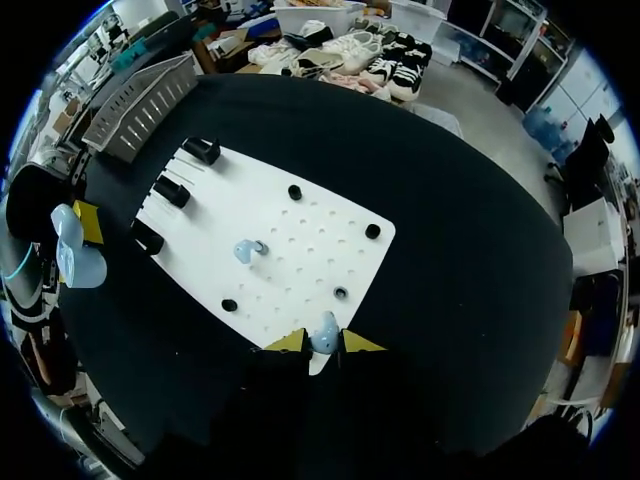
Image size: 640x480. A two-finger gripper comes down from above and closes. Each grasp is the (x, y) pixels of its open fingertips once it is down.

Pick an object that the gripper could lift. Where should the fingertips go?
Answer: [[167, 210], [186, 179]]

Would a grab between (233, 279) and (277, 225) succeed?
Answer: Yes

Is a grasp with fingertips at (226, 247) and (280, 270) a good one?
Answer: Yes

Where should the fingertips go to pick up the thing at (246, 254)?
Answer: [[229, 238], [281, 271]]

